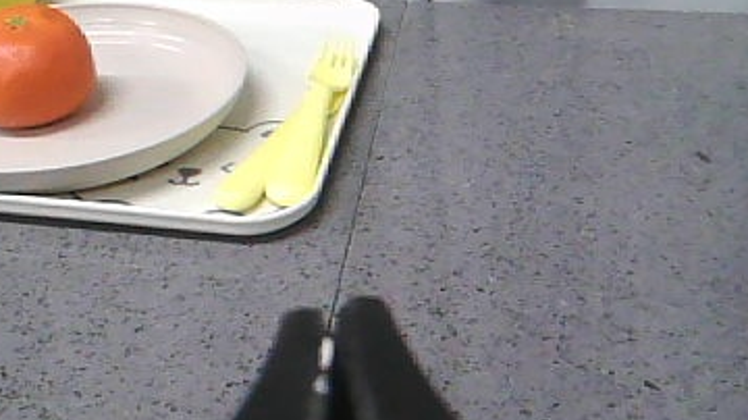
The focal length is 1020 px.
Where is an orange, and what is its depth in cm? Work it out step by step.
Location: (23, 61)
Edge pixels: (14, 7), (34, 126)
Apparent size = √((34 - 14)² + (126 - 7)²) = 121 px
Real size ≈ 6.3 cm
Depth = focal length · real size / apparent size = 1020 · 6.3 / 121 = 53.1 cm
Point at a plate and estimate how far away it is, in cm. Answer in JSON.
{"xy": [171, 67], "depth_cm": 61.6}
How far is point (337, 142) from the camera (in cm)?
53.7
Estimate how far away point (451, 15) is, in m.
0.68
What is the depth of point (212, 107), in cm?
56.4
